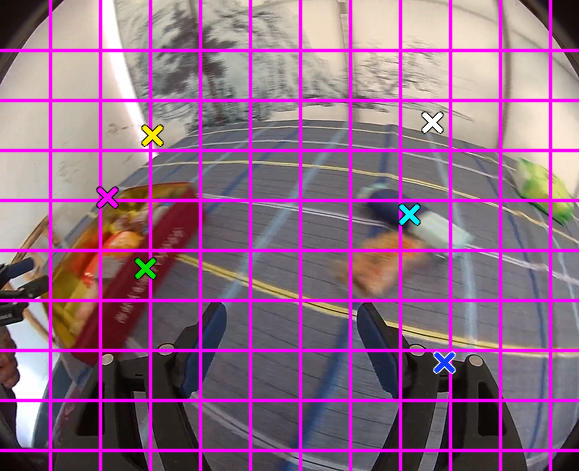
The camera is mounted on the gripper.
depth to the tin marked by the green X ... 182 mm
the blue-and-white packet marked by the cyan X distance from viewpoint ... 188 mm
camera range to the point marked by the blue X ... 62 mm
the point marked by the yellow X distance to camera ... 884 mm
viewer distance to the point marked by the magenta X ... 439 mm
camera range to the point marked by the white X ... 489 mm
